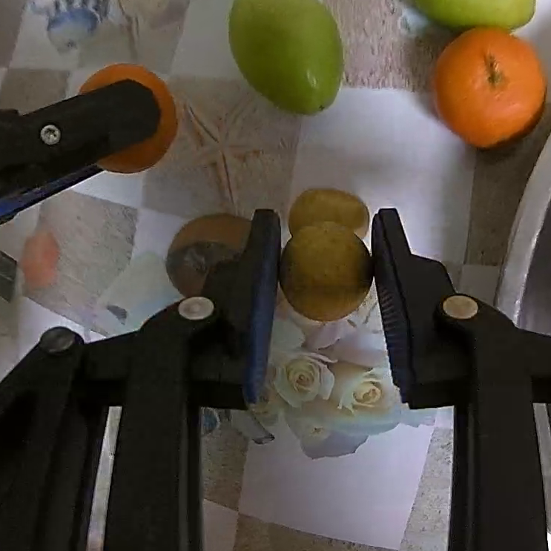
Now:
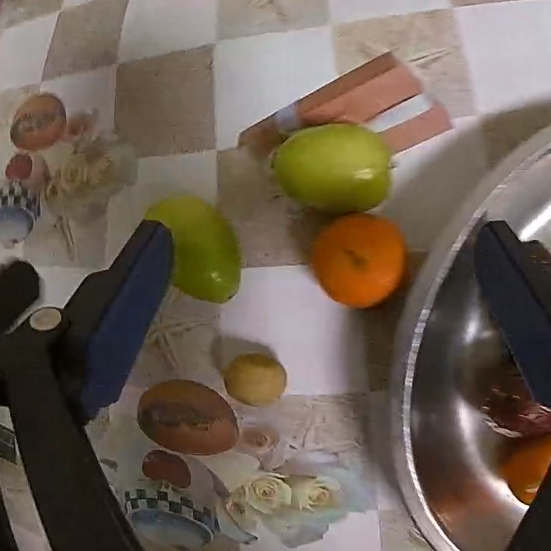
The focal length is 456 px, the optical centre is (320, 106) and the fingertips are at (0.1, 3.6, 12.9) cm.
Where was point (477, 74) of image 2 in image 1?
out of view
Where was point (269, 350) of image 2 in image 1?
[352, 190]
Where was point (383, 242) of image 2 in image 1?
[525, 60]
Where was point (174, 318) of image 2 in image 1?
[242, 138]
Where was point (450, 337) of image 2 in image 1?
out of view
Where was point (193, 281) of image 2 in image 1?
[280, 80]
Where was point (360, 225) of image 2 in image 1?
[501, 35]
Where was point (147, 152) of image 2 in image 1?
out of view
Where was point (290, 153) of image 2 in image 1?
out of view
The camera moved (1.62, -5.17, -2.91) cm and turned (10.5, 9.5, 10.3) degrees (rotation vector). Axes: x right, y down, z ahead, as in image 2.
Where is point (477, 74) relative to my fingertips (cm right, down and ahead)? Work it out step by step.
Match in image 1: out of view, so can't triangulate
Estimated depth ≈ 22.4 cm
Right of the camera ≈ 8.1 cm
Down from the camera ≈ -1.7 cm
Offset = (right, down, depth) - fingertips = (8.1, -1.7, 22.4) - (0.1, 3.6, 12.9) = (8.0, -5.3, 9.5) cm
Would closing now pinch that exact spot? no
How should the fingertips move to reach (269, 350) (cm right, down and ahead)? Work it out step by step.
Match in image 1: (352, 190)
Lens distortion: too large to triangulate
Estimated depth ≈ 18.8 cm
Right of the camera ≈ -2.3 cm
Down from the camera ≈ 11.2 cm
Offset = (right, down, depth) - fingertips = (-2.3, 11.2, 18.8) - (0.1, 3.6, 12.9) = (-2.4, 7.6, 5.9) cm
Would closing now pinch that exact spot? no
